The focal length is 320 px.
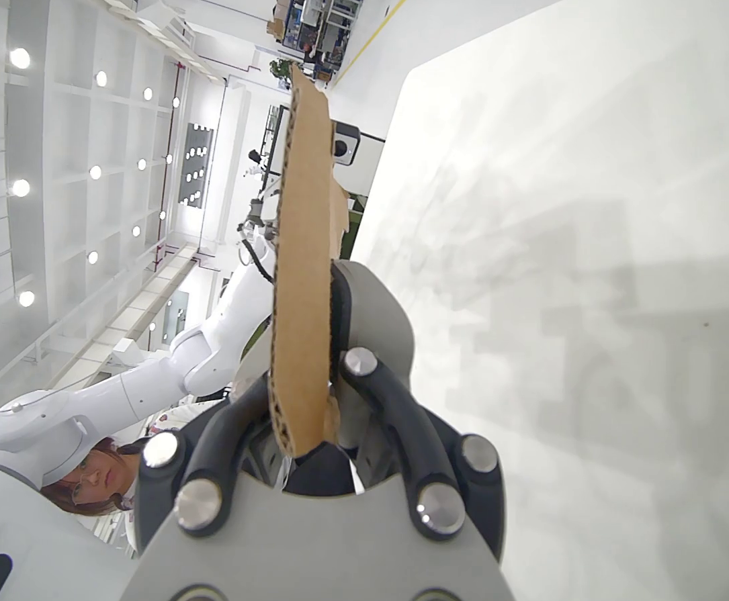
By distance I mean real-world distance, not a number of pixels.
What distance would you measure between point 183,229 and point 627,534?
7.185m

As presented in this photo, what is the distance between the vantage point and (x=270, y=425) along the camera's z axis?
0.257ft

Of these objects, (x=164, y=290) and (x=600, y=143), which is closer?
(x=600, y=143)

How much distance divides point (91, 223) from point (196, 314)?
2.252 m

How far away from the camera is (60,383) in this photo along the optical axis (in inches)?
162.52

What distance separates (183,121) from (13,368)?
4.660 m

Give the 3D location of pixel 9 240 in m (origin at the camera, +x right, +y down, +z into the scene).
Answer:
(-4.639, -0.758, 3.492)

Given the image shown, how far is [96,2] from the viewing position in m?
3.032

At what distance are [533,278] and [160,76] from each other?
6927 mm

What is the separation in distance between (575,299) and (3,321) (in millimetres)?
5703

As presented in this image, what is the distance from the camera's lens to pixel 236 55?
476.0 cm

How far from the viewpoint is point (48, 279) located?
12.649ft

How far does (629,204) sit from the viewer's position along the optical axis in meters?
0.179

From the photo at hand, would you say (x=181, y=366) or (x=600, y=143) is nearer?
(x=600, y=143)

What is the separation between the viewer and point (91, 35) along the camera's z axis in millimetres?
3316

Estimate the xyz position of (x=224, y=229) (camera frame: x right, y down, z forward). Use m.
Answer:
(-2.685, -1.377, 5.839)

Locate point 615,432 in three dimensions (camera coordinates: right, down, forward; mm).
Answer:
(130, 68, 171)

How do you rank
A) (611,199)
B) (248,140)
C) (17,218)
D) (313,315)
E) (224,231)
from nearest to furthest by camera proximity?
(313,315) → (611,199) → (17,218) → (248,140) → (224,231)

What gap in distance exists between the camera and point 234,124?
5104mm

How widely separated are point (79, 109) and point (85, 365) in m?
3.674

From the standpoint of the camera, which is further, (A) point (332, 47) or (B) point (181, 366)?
(A) point (332, 47)

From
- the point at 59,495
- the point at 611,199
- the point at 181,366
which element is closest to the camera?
the point at 611,199

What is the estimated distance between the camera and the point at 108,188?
450.2 centimetres
